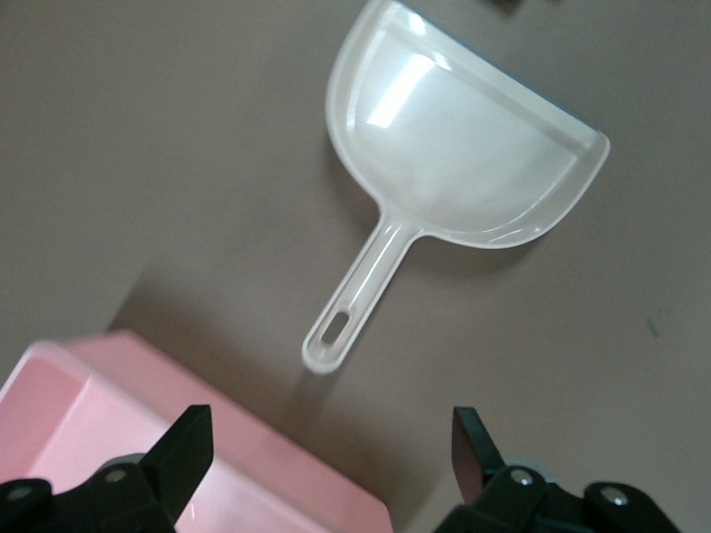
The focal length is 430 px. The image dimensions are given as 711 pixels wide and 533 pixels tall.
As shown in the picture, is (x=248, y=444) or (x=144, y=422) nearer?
(x=248, y=444)

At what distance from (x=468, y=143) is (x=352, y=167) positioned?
0.105m

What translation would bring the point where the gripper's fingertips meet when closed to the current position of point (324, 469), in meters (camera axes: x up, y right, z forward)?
(-0.117, -0.021, 0.224)

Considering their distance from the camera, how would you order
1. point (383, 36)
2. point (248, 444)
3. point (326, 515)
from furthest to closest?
point (383, 36), point (248, 444), point (326, 515)

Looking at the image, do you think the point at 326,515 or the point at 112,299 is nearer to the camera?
the point at 326,515

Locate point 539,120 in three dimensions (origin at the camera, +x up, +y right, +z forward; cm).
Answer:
(13.3, 15.9, 37.8)

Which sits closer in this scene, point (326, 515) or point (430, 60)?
point (326, 515)

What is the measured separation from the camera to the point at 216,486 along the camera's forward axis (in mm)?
401

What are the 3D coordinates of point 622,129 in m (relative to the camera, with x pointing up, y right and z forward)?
(0.127, 0.236, 0.383)

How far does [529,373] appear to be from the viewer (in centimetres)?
39.3

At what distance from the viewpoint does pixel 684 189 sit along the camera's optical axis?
1.262ft

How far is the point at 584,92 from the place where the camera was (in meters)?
0.381

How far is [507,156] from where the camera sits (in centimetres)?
38.1

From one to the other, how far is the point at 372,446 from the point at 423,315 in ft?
0.429

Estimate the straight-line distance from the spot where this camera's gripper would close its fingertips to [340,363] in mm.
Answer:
231

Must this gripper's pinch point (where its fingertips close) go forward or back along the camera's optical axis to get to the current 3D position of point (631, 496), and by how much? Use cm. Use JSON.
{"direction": "back", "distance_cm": 6.9}

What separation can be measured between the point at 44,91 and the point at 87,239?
0.451 feet

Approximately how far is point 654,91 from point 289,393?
1.402 ft

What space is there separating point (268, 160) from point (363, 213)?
9.8 centimetres

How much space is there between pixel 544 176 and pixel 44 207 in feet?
1.486

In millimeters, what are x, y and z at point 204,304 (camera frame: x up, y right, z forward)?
(-31, -140, 392)

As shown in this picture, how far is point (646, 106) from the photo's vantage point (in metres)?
0.381

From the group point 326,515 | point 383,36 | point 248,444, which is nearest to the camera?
point 326,515

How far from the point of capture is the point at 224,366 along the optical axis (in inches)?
15.54

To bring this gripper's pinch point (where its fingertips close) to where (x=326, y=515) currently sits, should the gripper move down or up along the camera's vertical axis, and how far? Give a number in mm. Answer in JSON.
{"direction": "down", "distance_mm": 119}

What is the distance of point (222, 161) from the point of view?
38.6 centimetres

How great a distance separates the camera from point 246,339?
0.394 m
